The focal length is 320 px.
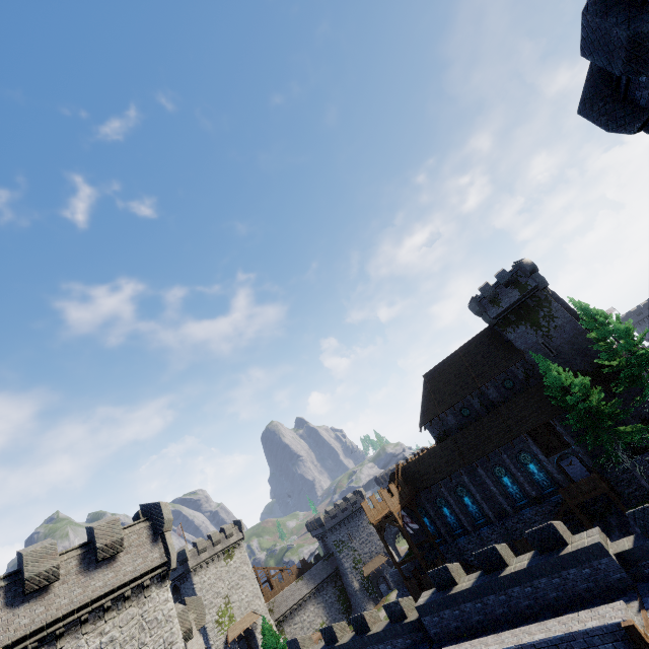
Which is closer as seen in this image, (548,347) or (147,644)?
(147,644)

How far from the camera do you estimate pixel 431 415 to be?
41.7 metres

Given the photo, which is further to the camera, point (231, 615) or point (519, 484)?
point (231, 615)

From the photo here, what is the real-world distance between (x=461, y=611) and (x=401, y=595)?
28.6 meters

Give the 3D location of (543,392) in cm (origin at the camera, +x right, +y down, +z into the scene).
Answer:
(2229, 698, 3309)

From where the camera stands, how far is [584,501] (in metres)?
29.8

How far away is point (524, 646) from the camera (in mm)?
11461

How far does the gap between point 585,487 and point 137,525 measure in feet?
114

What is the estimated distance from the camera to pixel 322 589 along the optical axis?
58750mm

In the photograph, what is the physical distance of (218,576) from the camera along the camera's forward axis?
164 ft

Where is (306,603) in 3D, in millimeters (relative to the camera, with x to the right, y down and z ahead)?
(-3069, 48320, 56125)

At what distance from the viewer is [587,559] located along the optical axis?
43.7ft

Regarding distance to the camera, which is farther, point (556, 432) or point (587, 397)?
point (556, 432)

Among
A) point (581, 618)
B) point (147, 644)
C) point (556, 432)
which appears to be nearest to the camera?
point (581, 618)

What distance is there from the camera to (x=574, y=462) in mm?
36969

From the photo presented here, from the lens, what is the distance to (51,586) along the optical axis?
53.6ft

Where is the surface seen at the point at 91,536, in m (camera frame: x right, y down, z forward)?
(-13.28, 12.12, 18.52)

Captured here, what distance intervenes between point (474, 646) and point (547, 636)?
10.5 ft

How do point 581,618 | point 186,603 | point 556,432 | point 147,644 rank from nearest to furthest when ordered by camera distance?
1. point 581,618
2. point 147,644
3. point 186,603
4. point 556,432

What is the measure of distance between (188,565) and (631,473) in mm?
55422

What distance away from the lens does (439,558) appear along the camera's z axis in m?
33.5

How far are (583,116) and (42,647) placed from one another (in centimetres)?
3066

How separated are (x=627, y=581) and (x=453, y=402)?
2771cm
